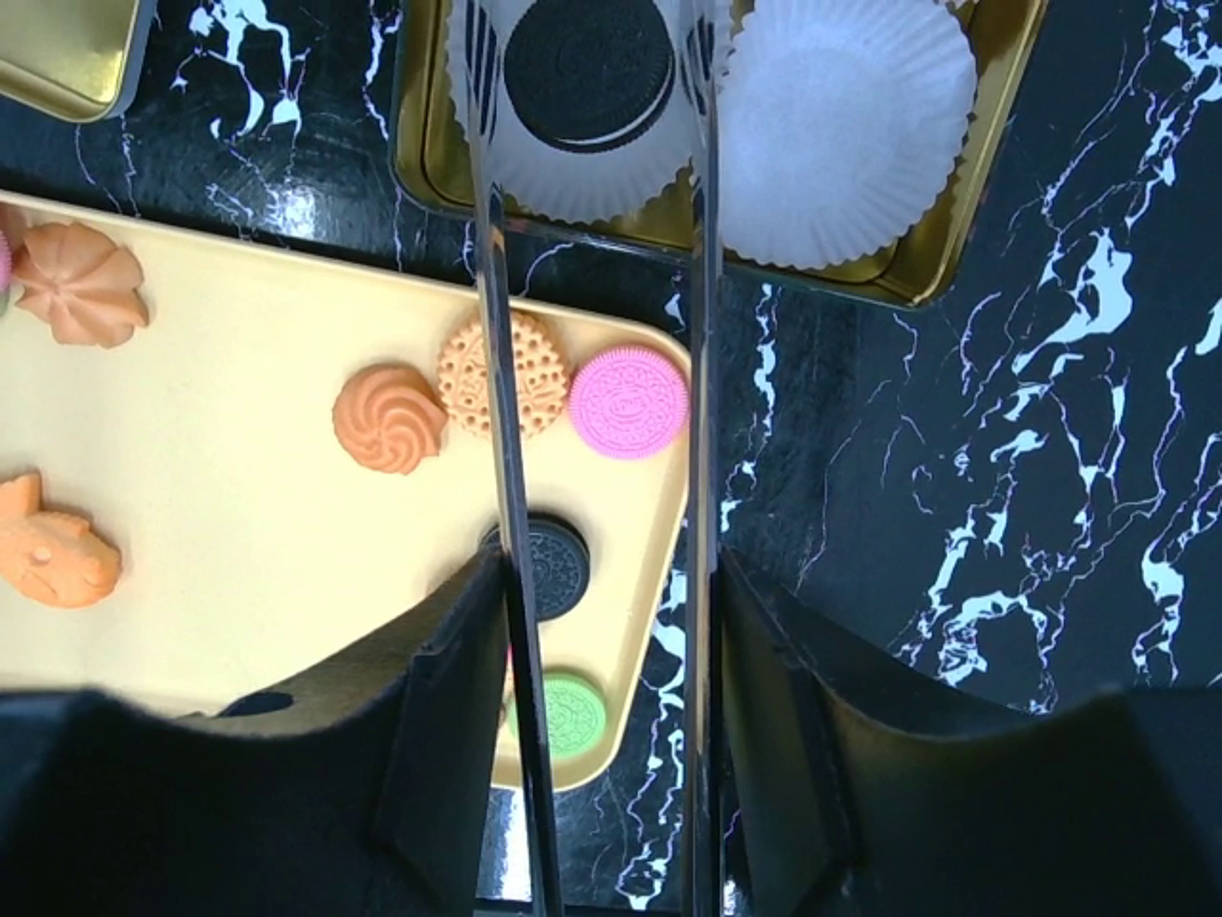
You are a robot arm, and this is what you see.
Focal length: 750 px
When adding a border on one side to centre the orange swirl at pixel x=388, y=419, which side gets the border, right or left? Left.
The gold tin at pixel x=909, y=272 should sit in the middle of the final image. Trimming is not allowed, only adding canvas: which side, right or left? Right.
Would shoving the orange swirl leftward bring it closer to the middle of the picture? No.
